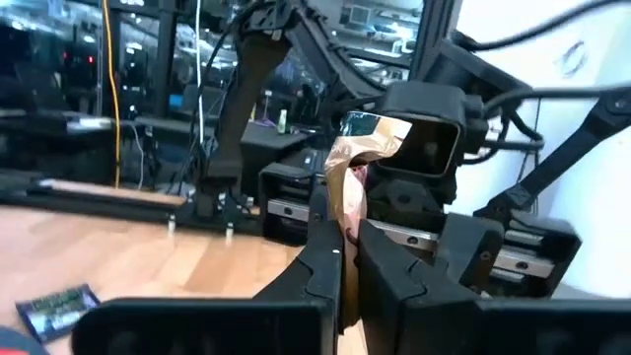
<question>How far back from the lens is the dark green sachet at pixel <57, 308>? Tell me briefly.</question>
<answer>Approximately 35 cm.</answer>
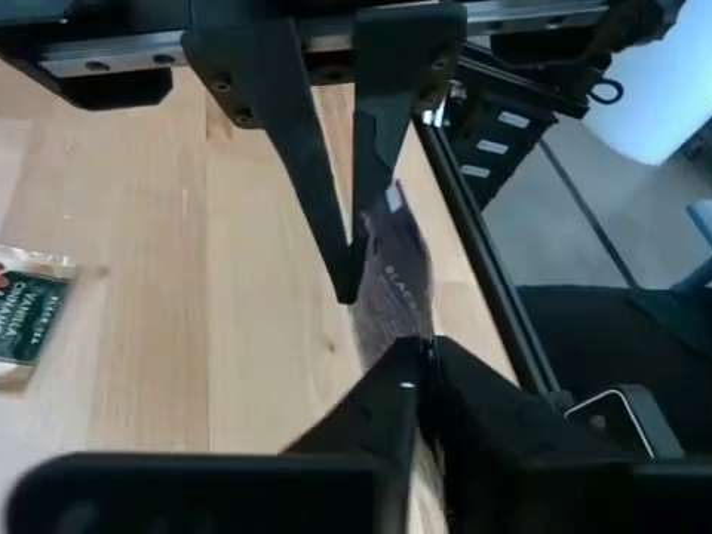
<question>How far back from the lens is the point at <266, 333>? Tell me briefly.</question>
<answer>Approximately 26 cm.</answer>
